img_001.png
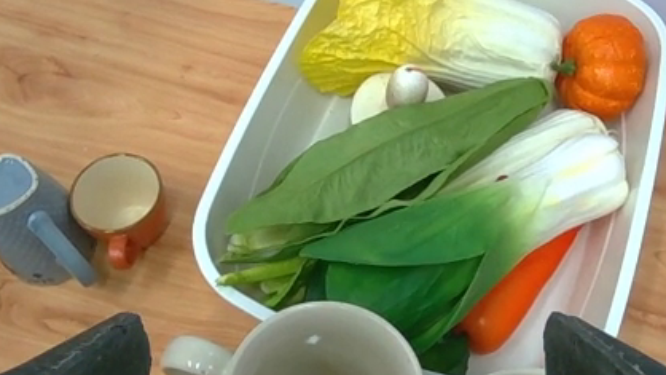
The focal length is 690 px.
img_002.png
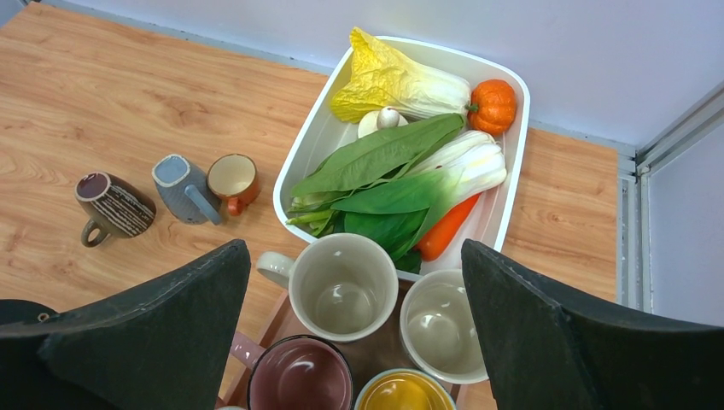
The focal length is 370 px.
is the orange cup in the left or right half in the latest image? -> left
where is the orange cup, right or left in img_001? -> left
